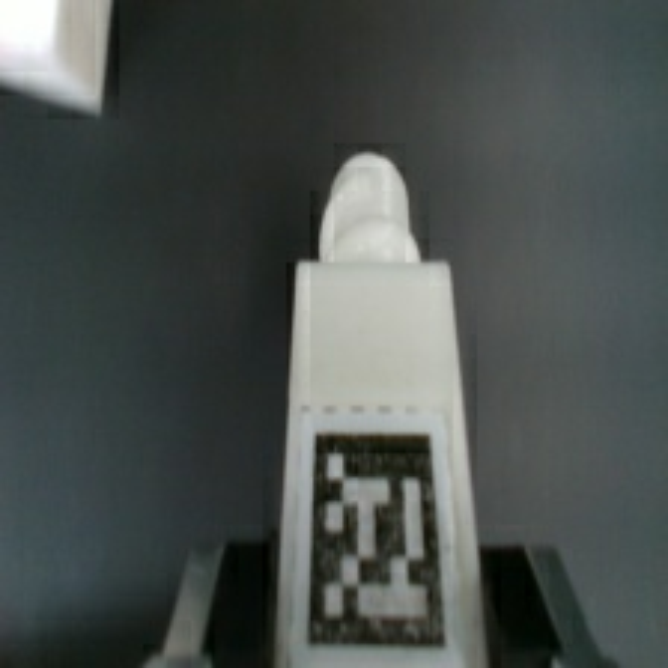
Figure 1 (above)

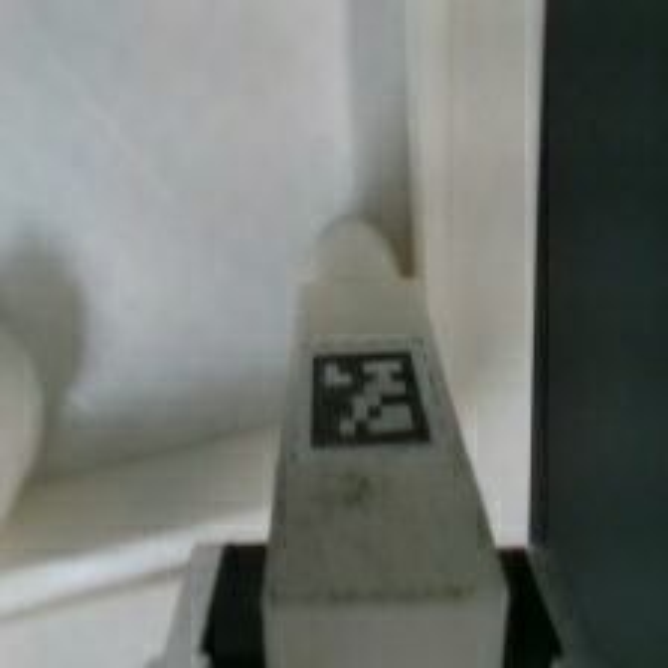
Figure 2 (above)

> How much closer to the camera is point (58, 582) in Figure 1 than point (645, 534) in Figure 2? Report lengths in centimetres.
3.8cm
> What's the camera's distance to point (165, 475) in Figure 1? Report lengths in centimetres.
14.3cm
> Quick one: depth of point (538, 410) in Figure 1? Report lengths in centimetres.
15.8cm
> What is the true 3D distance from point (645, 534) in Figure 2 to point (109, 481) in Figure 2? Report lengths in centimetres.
19.3cm
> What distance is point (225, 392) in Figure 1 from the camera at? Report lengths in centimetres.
14.4cm
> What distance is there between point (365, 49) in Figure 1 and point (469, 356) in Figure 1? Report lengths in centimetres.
6.6cm
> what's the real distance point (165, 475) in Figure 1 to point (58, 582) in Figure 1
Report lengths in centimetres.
3.5cm
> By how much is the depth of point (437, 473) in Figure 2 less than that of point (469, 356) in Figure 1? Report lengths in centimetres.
8.5cm
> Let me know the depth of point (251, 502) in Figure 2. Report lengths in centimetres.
13.9cm
